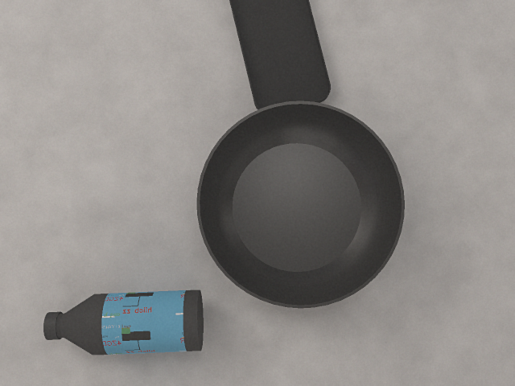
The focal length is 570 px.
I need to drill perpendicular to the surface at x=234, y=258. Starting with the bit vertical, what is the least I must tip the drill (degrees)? approximately 48°
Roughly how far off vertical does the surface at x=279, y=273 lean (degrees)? approximately 56°
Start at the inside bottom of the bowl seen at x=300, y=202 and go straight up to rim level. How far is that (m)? approximately 0.059 m
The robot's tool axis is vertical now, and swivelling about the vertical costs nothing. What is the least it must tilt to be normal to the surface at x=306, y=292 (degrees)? approximately 54°
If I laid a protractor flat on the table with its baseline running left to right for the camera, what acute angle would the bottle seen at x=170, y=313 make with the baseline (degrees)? approximately 2°
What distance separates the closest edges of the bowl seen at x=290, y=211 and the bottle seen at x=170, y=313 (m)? approximately 0.036 m
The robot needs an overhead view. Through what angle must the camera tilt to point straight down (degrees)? approximately 6°
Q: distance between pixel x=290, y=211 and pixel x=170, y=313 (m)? approximately 0.179 m
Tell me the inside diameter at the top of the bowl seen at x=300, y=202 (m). approximately 0.215 m
